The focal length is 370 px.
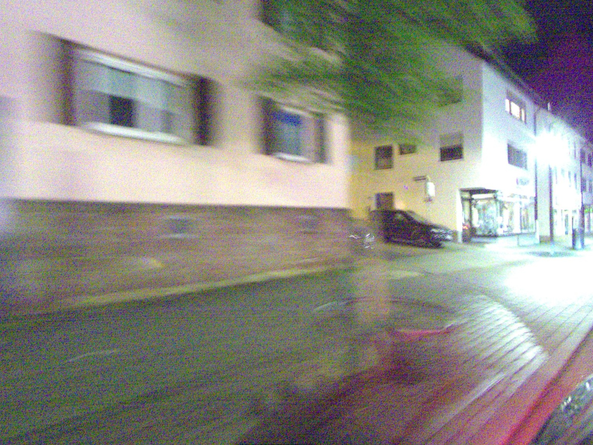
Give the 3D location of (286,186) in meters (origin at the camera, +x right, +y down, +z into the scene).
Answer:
(-0.24, -0.82, 8.66)

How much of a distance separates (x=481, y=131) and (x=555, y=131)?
1537 cm

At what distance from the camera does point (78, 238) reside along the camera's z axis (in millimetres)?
5431

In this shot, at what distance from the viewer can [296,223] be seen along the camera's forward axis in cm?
879

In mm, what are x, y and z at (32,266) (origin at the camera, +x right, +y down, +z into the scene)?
(-3752, 605, 5046)

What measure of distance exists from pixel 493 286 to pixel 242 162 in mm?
5887

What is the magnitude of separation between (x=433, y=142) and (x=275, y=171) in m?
14.2

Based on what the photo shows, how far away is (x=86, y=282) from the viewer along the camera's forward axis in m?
5.49

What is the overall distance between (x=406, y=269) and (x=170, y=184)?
657 cm

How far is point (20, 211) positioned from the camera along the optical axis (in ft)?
16.2

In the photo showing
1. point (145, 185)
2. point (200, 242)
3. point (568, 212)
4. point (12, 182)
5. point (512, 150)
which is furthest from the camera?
point (568, 212)

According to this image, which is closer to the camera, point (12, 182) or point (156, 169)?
point (12, 182)

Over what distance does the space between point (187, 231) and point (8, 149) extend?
294cm

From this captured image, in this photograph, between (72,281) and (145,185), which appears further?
(145,185)

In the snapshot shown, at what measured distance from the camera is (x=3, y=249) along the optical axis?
4.77 m

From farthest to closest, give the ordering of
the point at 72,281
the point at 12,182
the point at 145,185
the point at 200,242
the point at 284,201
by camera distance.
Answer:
the point at 284,201 > the point at 200,242 > the point at 145,185 > the point at 72,281 > the point at 12,182

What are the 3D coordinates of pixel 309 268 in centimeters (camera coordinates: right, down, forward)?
(31, 109, 904)

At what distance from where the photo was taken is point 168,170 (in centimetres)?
656

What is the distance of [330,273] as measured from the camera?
30.0ft

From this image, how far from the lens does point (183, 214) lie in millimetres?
6728

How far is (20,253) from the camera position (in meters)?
4.91

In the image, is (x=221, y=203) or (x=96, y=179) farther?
(x=221, y=203)

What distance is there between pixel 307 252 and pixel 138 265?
4.13 meters
